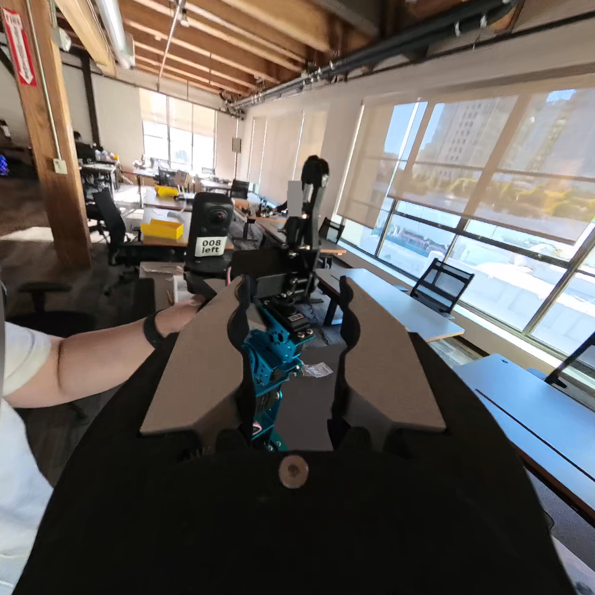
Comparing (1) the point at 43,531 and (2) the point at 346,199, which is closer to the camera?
(1) the point at 43,531

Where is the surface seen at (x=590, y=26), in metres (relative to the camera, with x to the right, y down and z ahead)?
(2.454, -2.270, 2.093)

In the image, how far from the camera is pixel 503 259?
118.07 inches

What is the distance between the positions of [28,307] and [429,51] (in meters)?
5.377

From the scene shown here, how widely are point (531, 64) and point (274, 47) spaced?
3513 millimetres

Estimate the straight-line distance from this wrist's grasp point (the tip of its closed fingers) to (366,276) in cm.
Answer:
258.0

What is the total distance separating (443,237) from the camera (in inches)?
141.39

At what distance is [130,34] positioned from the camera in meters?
4.499

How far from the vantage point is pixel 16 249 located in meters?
3.009

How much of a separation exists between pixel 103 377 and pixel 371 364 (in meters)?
0.411

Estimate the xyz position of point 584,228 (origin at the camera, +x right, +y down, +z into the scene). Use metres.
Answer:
(2.744, -0.657, 2.388)

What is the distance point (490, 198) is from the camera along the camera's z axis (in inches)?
120.00

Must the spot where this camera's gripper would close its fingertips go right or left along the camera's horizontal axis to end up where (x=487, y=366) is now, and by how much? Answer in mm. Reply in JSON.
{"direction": "right", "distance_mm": 1211}

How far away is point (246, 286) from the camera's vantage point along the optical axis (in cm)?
12.8

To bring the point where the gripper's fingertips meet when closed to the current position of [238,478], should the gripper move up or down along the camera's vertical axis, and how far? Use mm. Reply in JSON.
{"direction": "down", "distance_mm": 49}

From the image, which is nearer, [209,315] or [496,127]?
[209,315]

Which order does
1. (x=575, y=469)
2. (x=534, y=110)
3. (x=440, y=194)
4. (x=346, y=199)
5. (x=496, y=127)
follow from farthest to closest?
(x=346, y=199)
(x=440, y=194)
(x=496, y=127)
(x=534, y=110)
(x=575, y=469)

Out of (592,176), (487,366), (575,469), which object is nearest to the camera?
(575,469)

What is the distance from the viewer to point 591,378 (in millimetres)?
1652

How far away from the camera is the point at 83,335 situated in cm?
36.9

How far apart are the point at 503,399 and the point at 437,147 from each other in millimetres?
3579

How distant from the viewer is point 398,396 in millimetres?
69

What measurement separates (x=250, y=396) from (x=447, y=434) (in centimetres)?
5.3

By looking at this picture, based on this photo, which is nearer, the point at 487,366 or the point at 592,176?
the point at 487,366

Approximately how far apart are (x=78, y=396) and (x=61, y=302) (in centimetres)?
271.3

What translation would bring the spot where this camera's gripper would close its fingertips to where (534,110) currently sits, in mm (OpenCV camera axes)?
(2512, -1963, 2489)

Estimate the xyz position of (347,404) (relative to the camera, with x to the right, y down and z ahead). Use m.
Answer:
(0.014, 0.031, 0.071)
